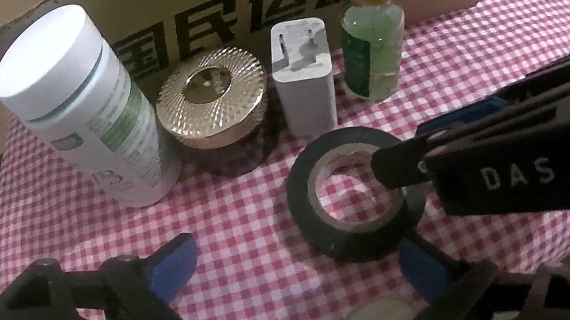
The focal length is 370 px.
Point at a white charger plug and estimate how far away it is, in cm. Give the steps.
Position in the image: (303, 77)
Endpoints: (275, 84), (332, 75)
Apparent span = √((332 − 275)² + (84 − 75)²) = 58 px
True span ≈ 2.6 cm
Distance = focal length × true span ÷ apparent span = 370 × 2.6 ÷ 58 = 16.6 cm
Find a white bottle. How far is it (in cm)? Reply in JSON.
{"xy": [82, 101], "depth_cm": 12.6}
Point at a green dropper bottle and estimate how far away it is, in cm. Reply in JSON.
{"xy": [372, 32], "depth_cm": 16.7}
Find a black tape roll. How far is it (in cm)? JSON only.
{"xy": [355, 196], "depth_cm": 18.3}
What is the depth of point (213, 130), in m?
0.167
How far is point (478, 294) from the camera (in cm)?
7.6
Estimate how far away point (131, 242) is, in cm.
19.0
